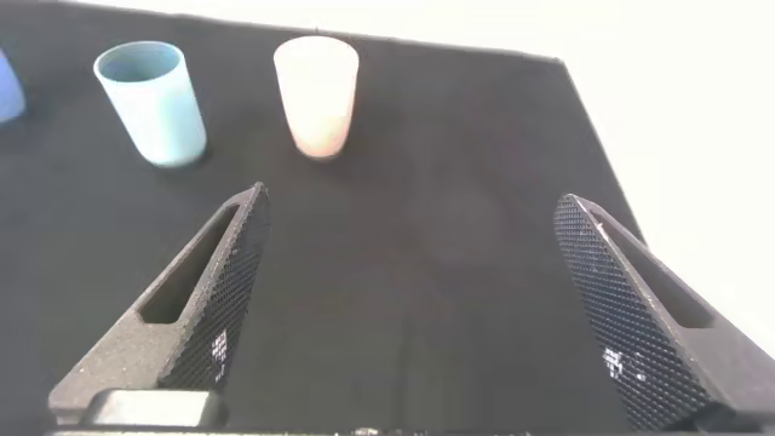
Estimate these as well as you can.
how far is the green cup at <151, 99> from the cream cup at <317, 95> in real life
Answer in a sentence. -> The cream cup at <317, 95> and the green cup at <151, 99> are 14.4 cm apart.
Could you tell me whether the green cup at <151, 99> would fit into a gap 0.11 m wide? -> Yes.
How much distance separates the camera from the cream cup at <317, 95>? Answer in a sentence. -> In this image, the depth of the cream cup at <317, 95> is roughly 36.2 cm.
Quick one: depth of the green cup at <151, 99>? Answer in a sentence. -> The camera sees the green cup at <151, 99> at a depth of 34.1 cm.
